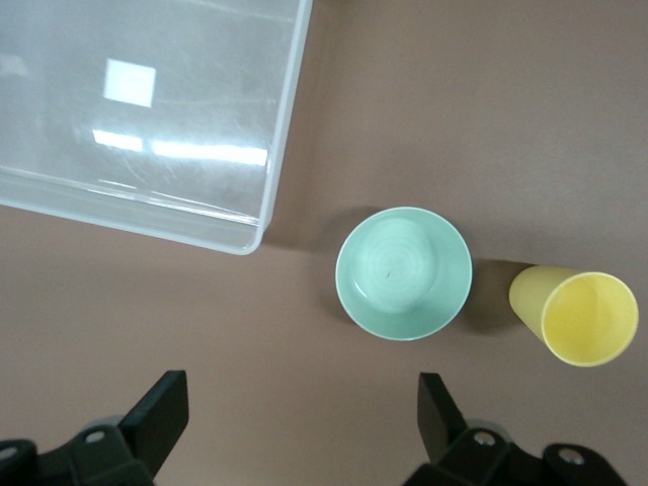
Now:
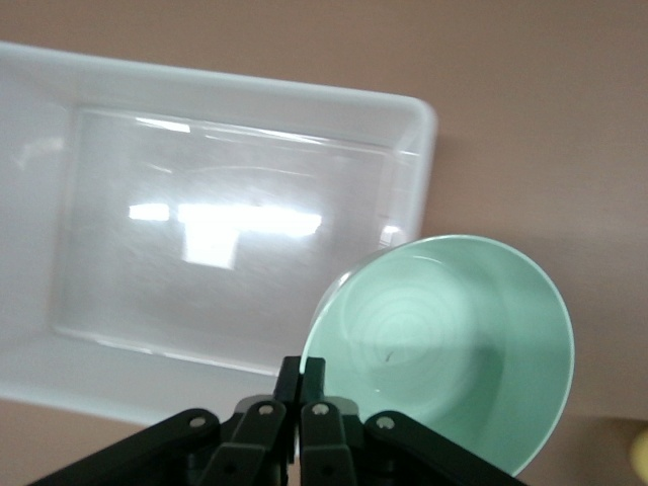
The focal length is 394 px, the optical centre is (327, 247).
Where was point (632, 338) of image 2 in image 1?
[519, 188]
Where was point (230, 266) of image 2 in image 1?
[147, 104]
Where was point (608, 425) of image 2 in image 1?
[491, 267]
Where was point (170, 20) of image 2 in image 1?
out of view
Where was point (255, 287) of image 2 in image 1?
[175, 126]
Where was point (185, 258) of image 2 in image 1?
[106, 95]
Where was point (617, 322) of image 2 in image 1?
[507, 173]
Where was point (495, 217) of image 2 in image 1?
[403, 66]
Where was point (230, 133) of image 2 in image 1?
out of view
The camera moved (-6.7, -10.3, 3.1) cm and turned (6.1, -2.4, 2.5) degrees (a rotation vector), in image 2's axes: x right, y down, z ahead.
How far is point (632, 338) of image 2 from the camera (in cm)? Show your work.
In image 1: (519, 188)
Lens distortion: small
Without the rotation = (519, 188) rotated by (-6.1, 2.4, -2.5) degrees = (536, 221)
Parallax in y = 221 - 338 = -117 px
Pixels from centre = 221 - 247 = -26 px
Depth = (focal length * move down - pixels from centre * move ahead) / parallax = (394 * (-10.3) - (-26) * 3.1) / (-117) = (-4058.2 - (-80.6)) / (-117) = -3977.6 / (-117) = 34.0 cm
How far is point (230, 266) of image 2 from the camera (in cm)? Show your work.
In image 1: (147, 104)
Lens distortion: small
Without the rotation = (147, 104) rotated by (-6.1, 2.4, -2.5) degrees = (167, 159)
Parallax in y = 159 - 266 = -107 px
Pixels from centre = 159 - 247 = -88 px
Depth = (focal length * move down - pixels from centre * move ahead) / parallax = (394 * (-10.3) - (-88) * 3.1) / (-107) = (-4058.2 - (-272.8)) / (-107) = -3785.4 / (-107) = 35.4 cm
